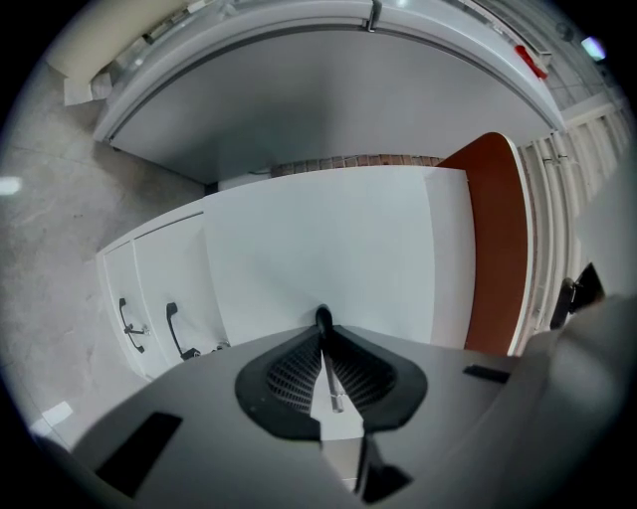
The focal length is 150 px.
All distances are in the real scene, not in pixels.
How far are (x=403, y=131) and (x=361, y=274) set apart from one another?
597 millimetres

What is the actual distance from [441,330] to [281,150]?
67.0 cm

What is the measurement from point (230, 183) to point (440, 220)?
2.746 ft

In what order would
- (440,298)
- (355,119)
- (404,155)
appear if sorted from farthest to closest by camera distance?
(404,155)
(355,119)
(440,298)

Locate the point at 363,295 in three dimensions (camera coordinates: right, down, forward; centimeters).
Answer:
(3.0, 3.1, 10.1)

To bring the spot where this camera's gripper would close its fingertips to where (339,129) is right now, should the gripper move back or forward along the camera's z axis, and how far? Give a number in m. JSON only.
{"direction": "forward", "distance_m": 0.298}

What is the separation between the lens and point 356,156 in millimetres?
629

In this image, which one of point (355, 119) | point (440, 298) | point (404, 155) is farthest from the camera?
point (404, 155)

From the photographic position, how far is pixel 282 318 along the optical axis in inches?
4.02

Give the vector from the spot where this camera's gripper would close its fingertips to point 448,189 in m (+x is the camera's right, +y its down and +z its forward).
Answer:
(0.116, -0.115, 0.004)

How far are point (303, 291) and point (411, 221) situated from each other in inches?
3.98

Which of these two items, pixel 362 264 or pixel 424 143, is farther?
pixel 424 143

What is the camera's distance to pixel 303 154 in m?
0.552

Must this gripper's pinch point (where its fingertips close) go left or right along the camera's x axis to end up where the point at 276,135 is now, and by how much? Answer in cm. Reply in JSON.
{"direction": "left", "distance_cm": 15.5}

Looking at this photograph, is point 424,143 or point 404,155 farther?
point 404,155

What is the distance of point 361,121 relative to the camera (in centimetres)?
37.0

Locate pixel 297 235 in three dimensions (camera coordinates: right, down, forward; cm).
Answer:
(-1.6, -1.1, 9.6)

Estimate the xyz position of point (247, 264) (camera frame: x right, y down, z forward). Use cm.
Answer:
(-5.2, 0.9, 9.9)

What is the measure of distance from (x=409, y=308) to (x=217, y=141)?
0.634m

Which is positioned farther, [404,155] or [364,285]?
[404,155]

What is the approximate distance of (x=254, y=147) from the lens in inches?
17.82

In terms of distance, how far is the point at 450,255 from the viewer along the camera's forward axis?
0.120 m

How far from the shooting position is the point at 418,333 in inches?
4.18

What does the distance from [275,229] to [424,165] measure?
2.920 ft

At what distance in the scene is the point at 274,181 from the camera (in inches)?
3.62

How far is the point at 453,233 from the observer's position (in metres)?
0.118

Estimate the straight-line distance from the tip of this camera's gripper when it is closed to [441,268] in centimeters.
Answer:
11.2
